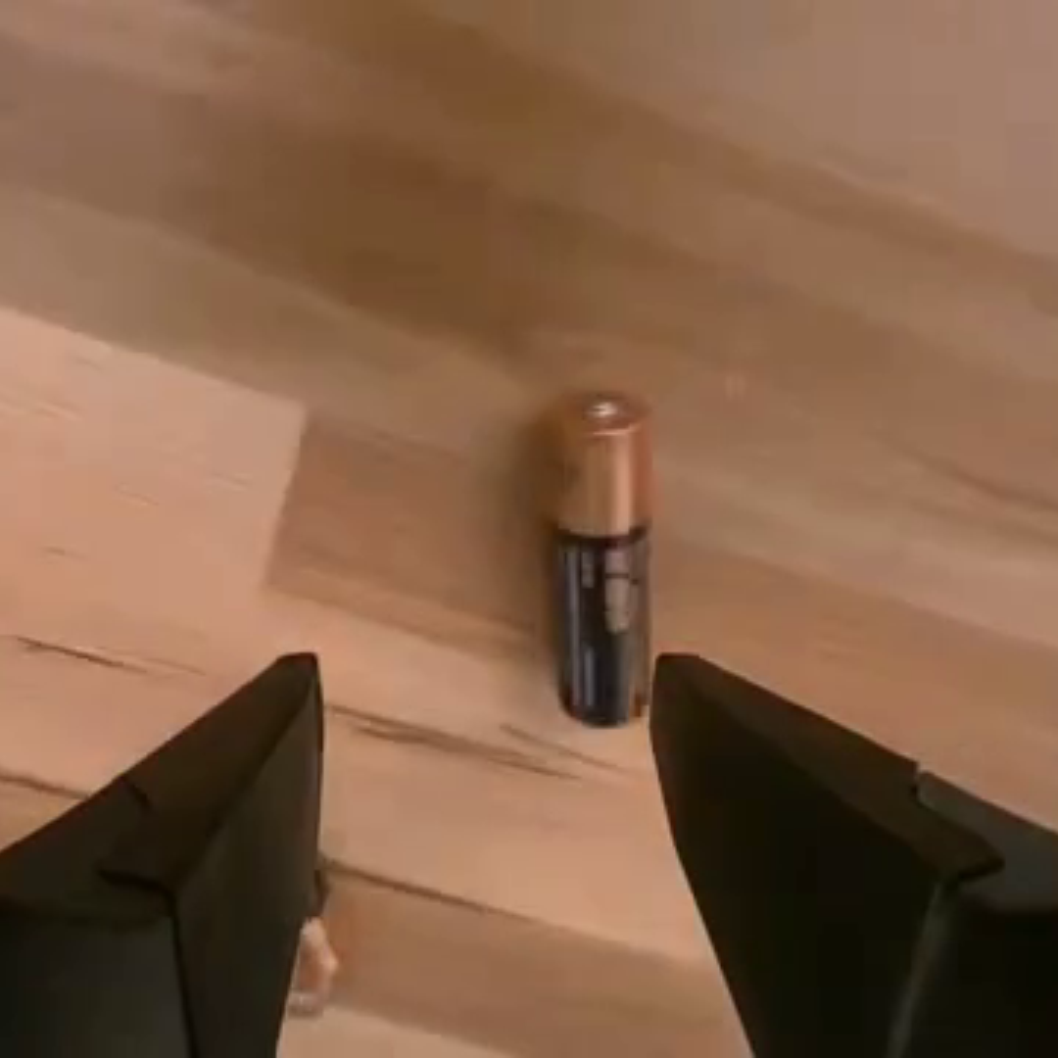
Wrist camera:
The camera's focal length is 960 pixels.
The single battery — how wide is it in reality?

roughly 0.5 in

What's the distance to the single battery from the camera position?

roughly 5.4 in

